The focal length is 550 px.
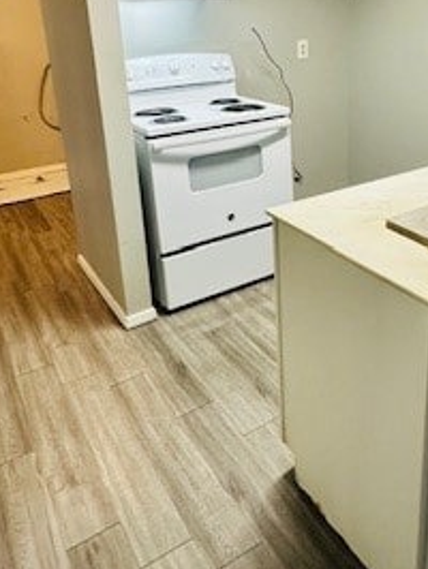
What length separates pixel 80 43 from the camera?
231 centimetres

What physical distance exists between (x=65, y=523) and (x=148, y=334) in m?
0.95

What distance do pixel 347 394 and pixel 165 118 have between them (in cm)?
178

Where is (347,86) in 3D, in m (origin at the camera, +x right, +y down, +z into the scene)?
(0.97, -1.43, 3.66)

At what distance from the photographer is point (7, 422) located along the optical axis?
2374 millimetres

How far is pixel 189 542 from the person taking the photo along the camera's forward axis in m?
1.81

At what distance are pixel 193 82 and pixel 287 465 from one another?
2.09 meters

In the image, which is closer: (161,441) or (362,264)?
(362,264)

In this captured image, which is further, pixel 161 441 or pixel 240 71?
pixel 240 71

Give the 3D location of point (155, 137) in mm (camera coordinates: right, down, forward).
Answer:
(-257, -671, 2425)

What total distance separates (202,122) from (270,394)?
124cm

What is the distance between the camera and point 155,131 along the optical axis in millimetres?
2436

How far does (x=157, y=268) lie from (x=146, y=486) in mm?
1045

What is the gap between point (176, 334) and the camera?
107 inches

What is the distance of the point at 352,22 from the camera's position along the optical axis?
11.2 ft

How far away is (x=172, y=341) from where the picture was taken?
267cm

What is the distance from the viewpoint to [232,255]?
288cm

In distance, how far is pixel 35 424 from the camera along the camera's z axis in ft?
7.70

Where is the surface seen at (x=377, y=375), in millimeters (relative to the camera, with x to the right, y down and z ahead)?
(382, 194, 1294)

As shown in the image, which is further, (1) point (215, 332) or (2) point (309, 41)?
(2) point (309, 41)

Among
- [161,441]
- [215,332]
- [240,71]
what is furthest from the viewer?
[240,71]

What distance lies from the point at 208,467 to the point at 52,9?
2171 mm

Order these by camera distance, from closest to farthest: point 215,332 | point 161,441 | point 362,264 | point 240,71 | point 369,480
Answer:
point 362,264, point 369,480, point 161,441, point 215,332, point 240,71
